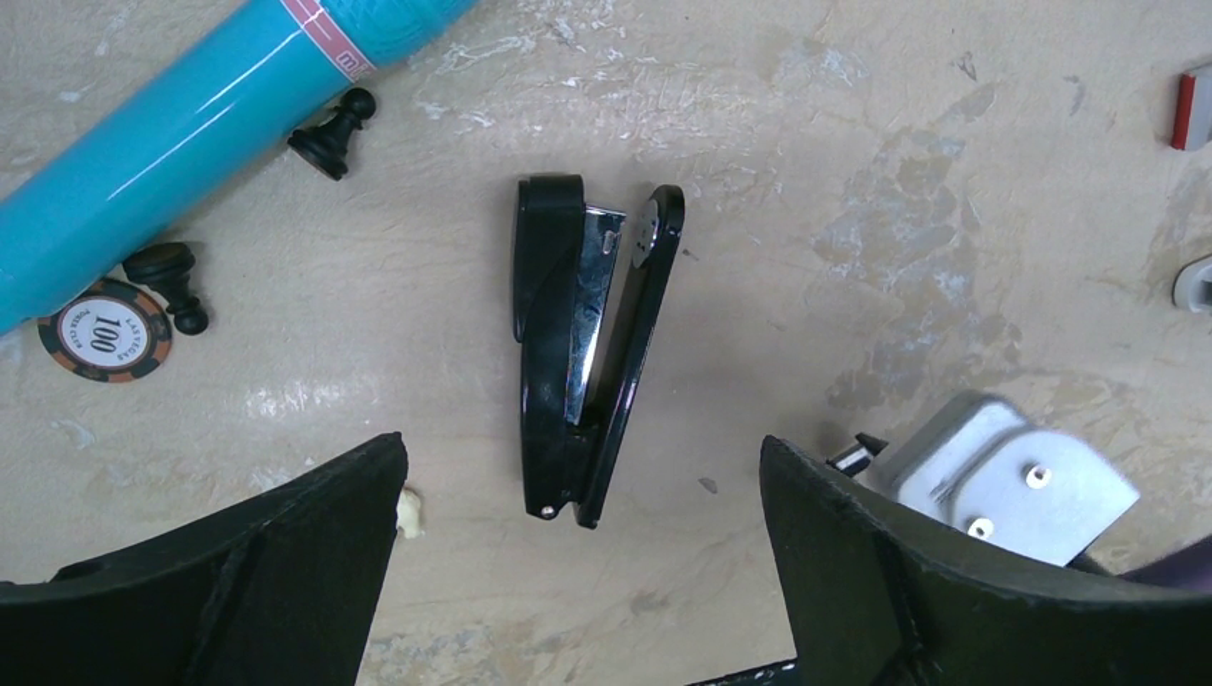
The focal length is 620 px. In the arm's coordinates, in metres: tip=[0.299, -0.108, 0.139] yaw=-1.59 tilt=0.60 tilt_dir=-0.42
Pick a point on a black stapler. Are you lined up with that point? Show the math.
Black stapler: at (586, 359)
Spot straight below the gripper: (525, 334)
Gap right in the image ≈ 0.024 m
Gap up in the image ≈ -0.013 m
Image right, in the arm's axes = (cos(yaw), sin(yaw)) = (cos(-1.59), sin(-1.59)) = (-0.019, -1.000)
Image up, in the arm's axes = (-sin(yaw), cos(yaw)) = (1.000, -0.019)
Move = gap right × image right + gap up × image up = 0.024 × (-0.019, -1.000) + (-0.013) × (1.000, -0.019) = (-0.013, -0.024) m
New position = tip + move = (0.299, -0.108) + (-0.013, -0.024) = (0.286, -0.132) m
Length of the move = √((-0.013)² + (-0.024)²) = 0.027 m
Lined up (within 0.02 m)? 0.027 ≥ 0.02, so no
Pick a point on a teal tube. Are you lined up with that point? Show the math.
Teal tube: at (186, 129)
Spot straight below the gripper: (525, 334)
Gap right in the image ≈ -0.103 m
Gap up in the image ≈ 0.075 m
Image right, in the arm's axes = (cos(yaw), sin(yaw)) = (cos(-1.59), sin(-1.59)) = (-0.019, -1.000)
Image up, in the arm's axes = (-sin(yaw), cos(yaw)) = (1.000, -0.019)
Move = gap right × image right + gap up × image up = -0.103 × (-0.019, -1.000) + 0.075 × (1.000, -0.019) = (0.077, 0.102) m
New position = tip + move = (0.299, -0.108) + (0.077, 0.102) = (0.376, -0.006) m
Length of the move = √(0.077² + 0.102²) = 0.128 m
Lined up (within 0.02 m)? 0.128 ≥ 0.02, so no
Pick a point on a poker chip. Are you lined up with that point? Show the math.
Poker chip: at (103, 333)
Spot straight below the gripper: (525, 334)
Gap right in the image ≈ -0.153 m
Gap up in the image ≈ 0.004 m
Image right, in the arm's axes = (cos(yaw), sin(yaw)) = (cos(-1.59), sin(-1.59)) = (-0.019, -1.000)
Image up, in the arm's axes = (-sin(yaw), cos(yaw)) = (1.000, -0.019)
Move = gap right × image right + gap up × image up = -0.153 × (-0.019, -1.000) + 0.004 × (1.000, -0.019) = (0.007, 0.153) m
New position = tip + move = (0.299, -0.108) + (0.007, 0.153) = (0.306, 0.045) m
Length of the move = √(0.007² + 0.153²) = 0.153 m
Lined up (within 0.02 m)? 0.153 ≥ 0.02, so no
